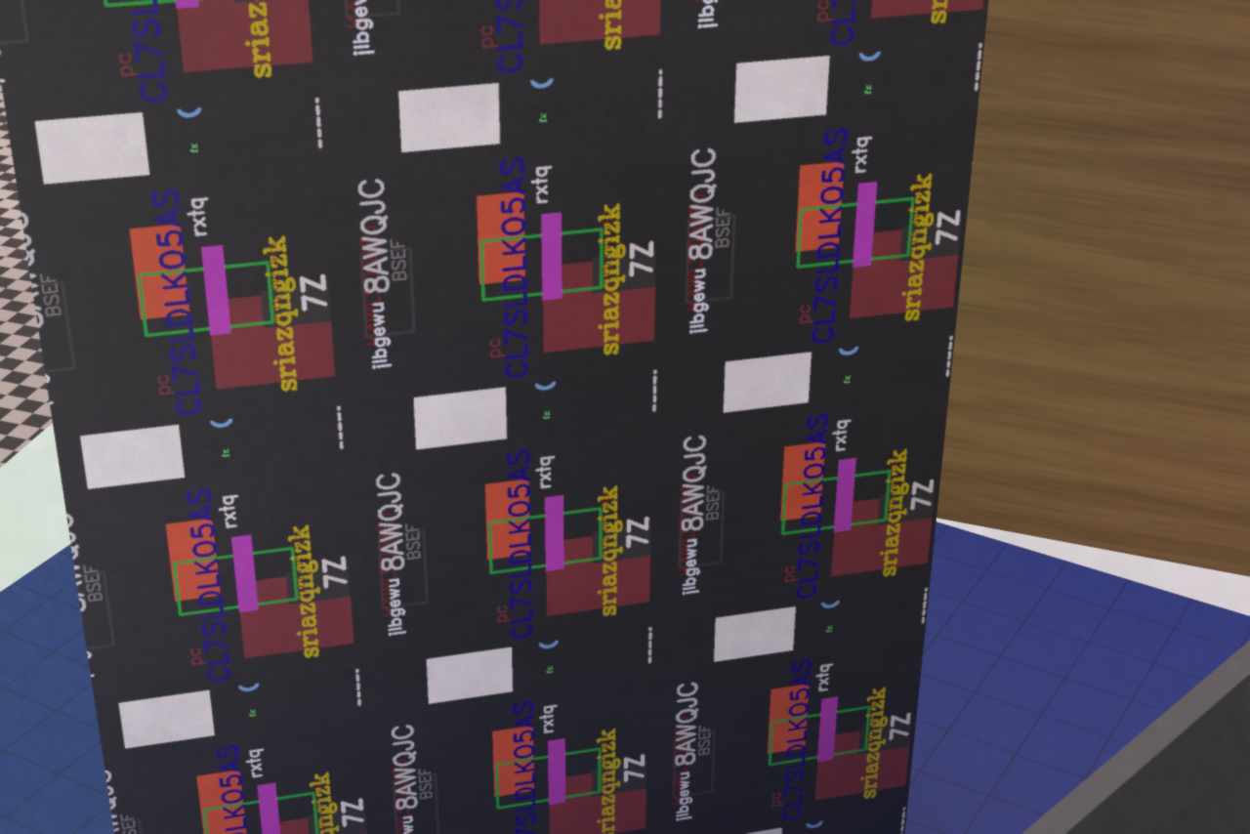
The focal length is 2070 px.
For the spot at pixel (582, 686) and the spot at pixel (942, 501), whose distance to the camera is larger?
The spot at pixel (942, 501)
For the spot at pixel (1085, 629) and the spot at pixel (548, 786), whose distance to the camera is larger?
The spot at pixel (1085, 629)
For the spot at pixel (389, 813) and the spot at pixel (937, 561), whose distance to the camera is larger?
The spot at pixel (937, 561)
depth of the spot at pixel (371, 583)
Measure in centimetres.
46.6 cm
